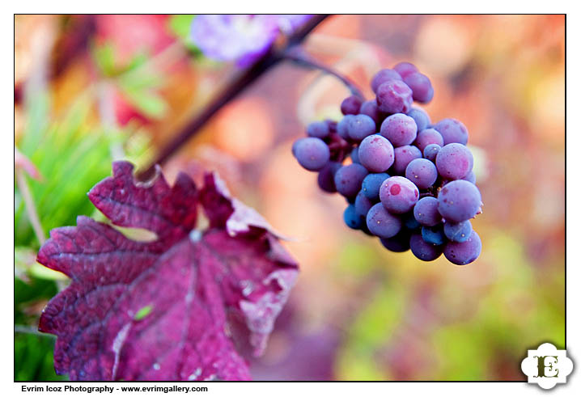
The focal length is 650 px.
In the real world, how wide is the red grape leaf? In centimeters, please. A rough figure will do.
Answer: Approx. 8cm.
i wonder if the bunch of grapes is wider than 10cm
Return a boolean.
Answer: False
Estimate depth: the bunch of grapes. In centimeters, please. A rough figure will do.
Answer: Approx. 18cm.
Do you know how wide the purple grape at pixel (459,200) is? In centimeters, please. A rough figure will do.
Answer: Approx. 1cm.
